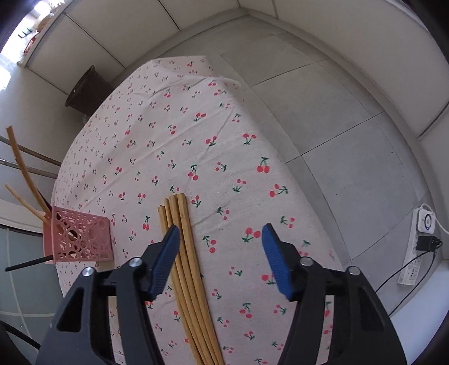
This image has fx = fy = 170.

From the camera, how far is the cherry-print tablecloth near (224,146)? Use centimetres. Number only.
18.3

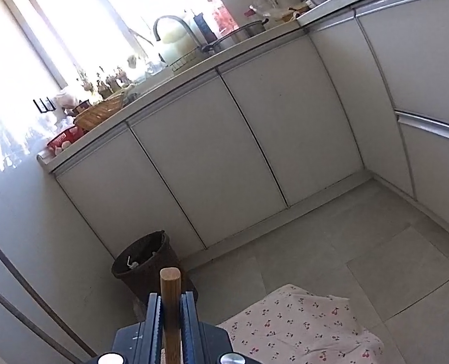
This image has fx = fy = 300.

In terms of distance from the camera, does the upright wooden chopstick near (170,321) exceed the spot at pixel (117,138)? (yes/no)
no

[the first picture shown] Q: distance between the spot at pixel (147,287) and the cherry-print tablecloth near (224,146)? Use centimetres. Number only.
15.3

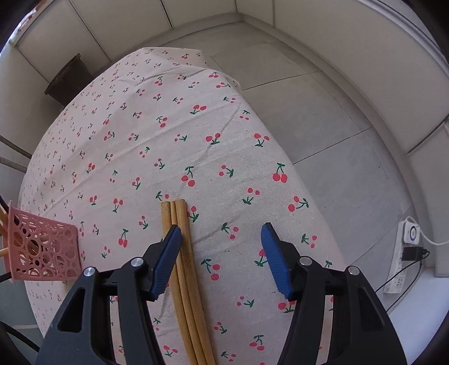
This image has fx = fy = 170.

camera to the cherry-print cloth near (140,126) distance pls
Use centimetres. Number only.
17.4

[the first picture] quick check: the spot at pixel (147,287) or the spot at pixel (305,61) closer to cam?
spot at pixel (147,287)

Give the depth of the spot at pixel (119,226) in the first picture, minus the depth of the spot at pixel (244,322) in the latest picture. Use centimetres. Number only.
11.0

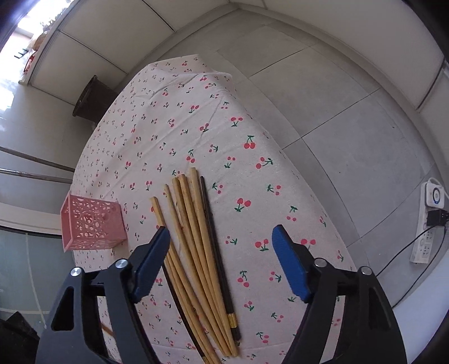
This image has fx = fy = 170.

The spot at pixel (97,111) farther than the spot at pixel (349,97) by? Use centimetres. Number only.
34.7

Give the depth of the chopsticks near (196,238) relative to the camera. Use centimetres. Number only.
18.0

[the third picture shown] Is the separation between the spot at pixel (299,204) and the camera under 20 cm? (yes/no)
yes

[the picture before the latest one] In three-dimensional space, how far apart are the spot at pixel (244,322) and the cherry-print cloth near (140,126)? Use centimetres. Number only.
21.7

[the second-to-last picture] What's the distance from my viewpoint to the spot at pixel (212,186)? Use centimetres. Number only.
13.9

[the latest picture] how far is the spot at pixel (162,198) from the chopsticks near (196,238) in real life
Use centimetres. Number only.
7.8

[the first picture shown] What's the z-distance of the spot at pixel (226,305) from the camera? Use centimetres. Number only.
13.9

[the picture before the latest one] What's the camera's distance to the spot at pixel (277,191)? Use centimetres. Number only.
12.9

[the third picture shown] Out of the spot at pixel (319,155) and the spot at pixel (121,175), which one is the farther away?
spot at pixel (319,155)

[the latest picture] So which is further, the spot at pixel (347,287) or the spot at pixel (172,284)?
spot at pixel (172,284)

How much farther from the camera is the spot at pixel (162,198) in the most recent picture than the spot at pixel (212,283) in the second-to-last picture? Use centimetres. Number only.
10.5

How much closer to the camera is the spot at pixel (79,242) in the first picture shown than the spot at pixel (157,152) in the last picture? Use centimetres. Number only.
8.4

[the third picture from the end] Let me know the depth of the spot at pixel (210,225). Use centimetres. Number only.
128.3

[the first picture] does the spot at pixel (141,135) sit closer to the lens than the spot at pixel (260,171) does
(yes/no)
no

